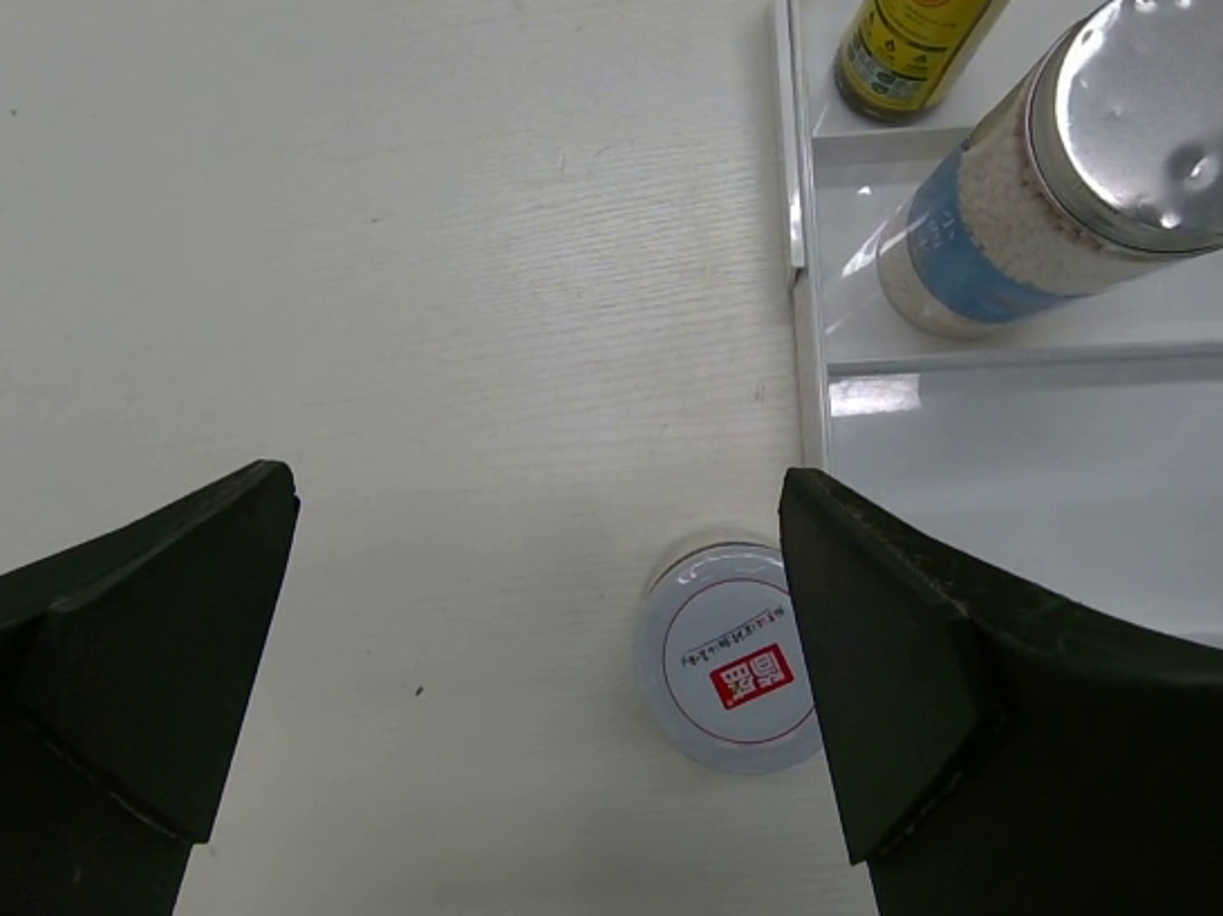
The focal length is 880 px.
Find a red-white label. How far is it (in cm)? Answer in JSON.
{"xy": [747, 679], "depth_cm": 23.8}
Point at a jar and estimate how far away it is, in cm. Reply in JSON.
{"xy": [1141, 153], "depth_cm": 18.2}
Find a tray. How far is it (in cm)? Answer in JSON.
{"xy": [1105, 446], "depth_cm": 32.0}
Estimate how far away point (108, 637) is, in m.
0.092
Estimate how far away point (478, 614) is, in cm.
34.5
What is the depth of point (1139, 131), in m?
0.182
